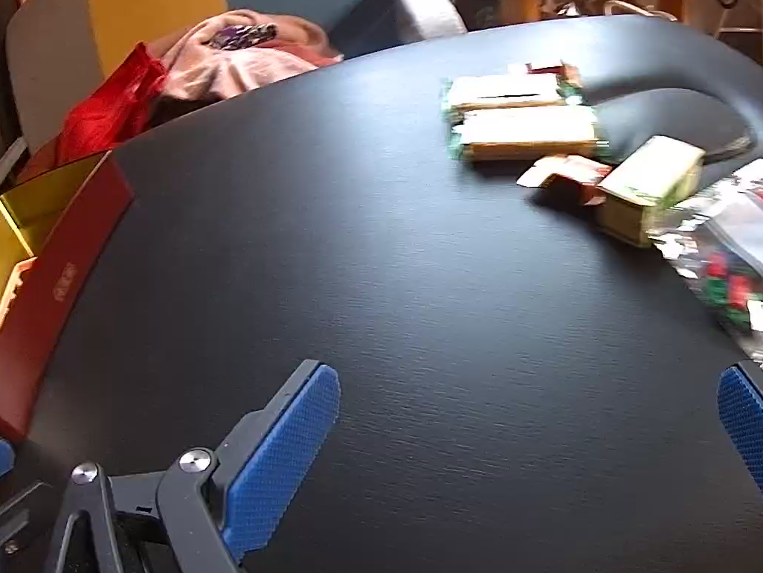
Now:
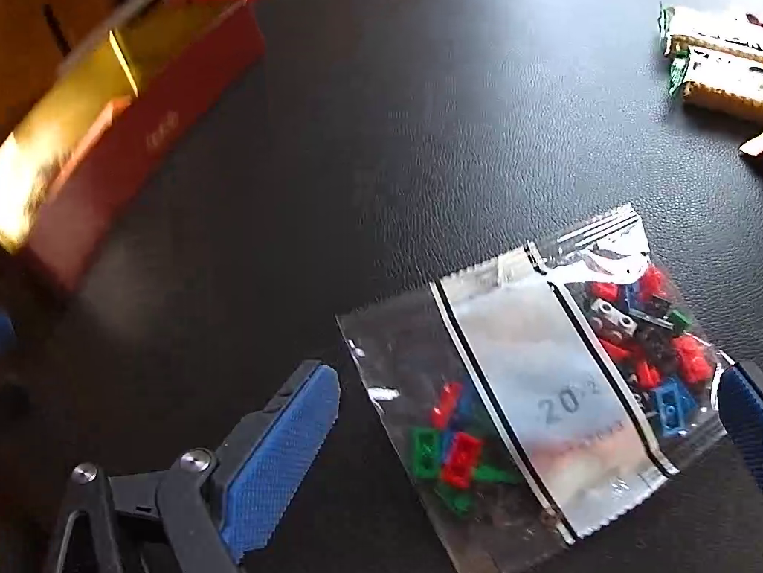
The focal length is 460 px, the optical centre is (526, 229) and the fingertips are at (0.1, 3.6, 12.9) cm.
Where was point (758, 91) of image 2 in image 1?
[529, 133]
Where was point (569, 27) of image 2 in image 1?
[375, 120]
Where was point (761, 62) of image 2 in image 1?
[532, 106]
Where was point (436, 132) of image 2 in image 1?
[281, 238]
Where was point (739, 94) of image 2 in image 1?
[512, 141]
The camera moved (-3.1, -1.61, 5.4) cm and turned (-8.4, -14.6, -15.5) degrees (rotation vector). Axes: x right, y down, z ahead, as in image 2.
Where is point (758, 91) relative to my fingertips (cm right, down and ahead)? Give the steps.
Match in image 1: (529, 133)
Lens distortion: too large to triangulate
Depth: about 23.3 cm
Right of the camera: about 13.4 cm
Down from the camera: about -8.0 cm
From the fingertips = (right, down, depth) - fingertips = (13.4, -8.0, 23.3) - (0.1, 3.6, 12.9) = (13.3, -11.6, 10.4) cm
Between the fingers? no
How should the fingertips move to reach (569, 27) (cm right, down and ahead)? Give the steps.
Match in image 1: (375, 120)
Lens distortion: too large to triangulate
Depth: about 31.5 cm
Right of the camera: about 3.2 cm
Down from the camera: about -14.9 cm
From the fingertips = (right, down, depth) - fingertips = (3.2, -14.9, 31.5) - (0.1, 3.6, 12.9) = (3.1, -18.5, 18.6) cm
Between the fingers? no
